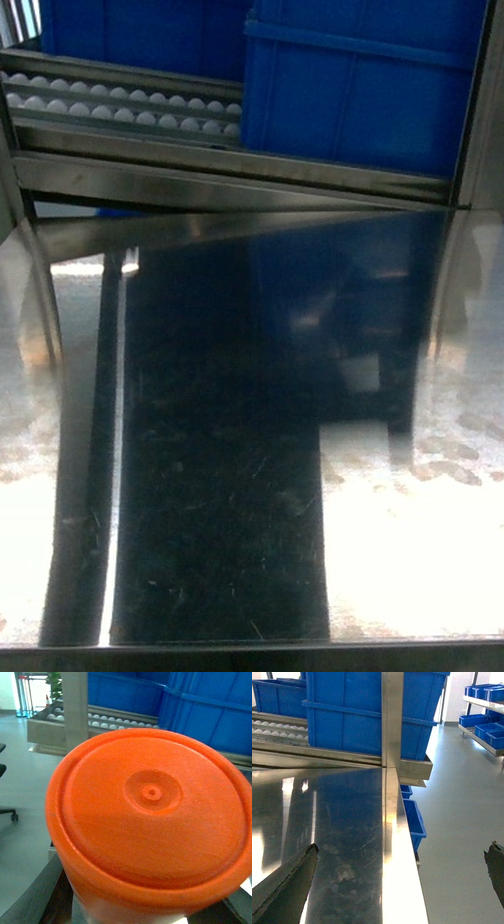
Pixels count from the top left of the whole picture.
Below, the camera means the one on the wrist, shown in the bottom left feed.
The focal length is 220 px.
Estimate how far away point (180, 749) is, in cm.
6.5
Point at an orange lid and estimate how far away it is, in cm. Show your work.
Position in the image: (152, 816)
Opposite edges: (115, 731), (195, 912)
Apparent size = sqrt((195 - 115)^2 + (912 - 731)^2) = 198 px
Actual size ≈ 5.6 cm
Depth = focal length * actual size / apparent size = 220 * 5.6 / 198 = 6.2 cm
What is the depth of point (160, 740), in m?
0.066
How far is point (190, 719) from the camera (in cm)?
71.0
